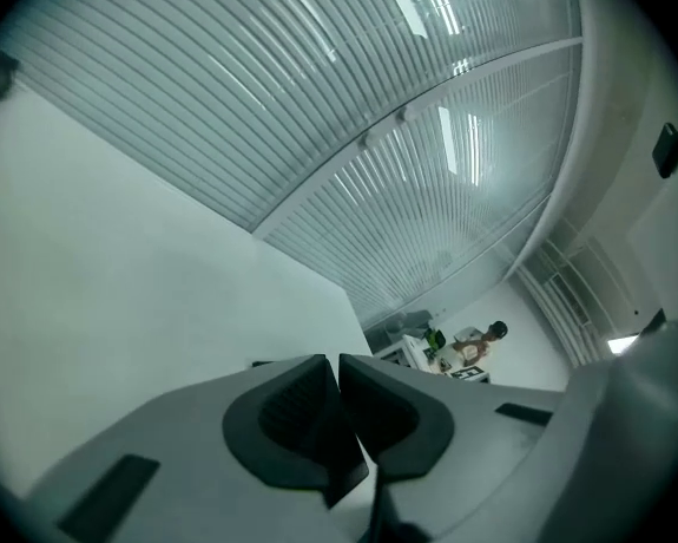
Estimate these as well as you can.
Quick one: depth of the spot at (289,307)?
about 37.0 cm
How far away does the spot at (347,276) sit from the point where this was shot?
about 72.2 cm
Out of the spot at (259,321) and the spot at (206,281), which one is the farther away?
the spot at (259,321)
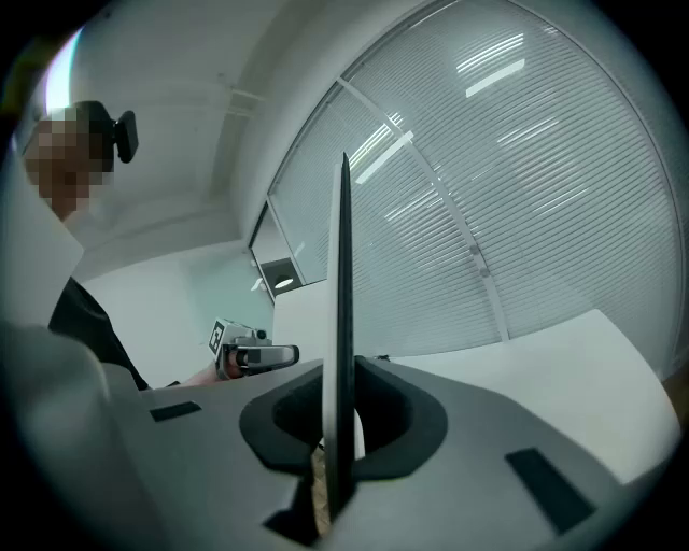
Quick one: depth of the spot at (399,278)?
about 86.2 cm
How far away does the spot at (452,244) sit from the point where this was shot?
about 65.9 cm
Out of the spot at (305,376) and the spot at (240,161), which one is the farther away?
the spot at (240,161)
